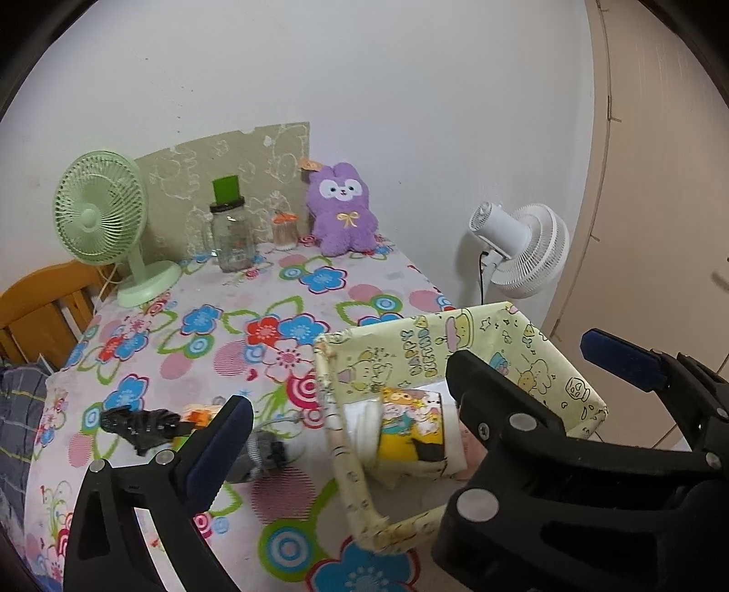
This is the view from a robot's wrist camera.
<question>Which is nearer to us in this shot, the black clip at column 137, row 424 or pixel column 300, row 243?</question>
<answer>the black clip at column 137, row 424</answer>
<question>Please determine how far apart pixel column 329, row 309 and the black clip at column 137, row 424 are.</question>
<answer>~303 mm</answer>
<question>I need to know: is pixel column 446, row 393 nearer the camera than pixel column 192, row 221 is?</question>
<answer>yes</answer>
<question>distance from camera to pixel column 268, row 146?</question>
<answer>~510 mm</answer>
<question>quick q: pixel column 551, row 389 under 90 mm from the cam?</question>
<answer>no</answer>
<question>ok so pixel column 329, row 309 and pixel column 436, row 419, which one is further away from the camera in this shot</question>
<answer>pixel column 329, row 309</answer>
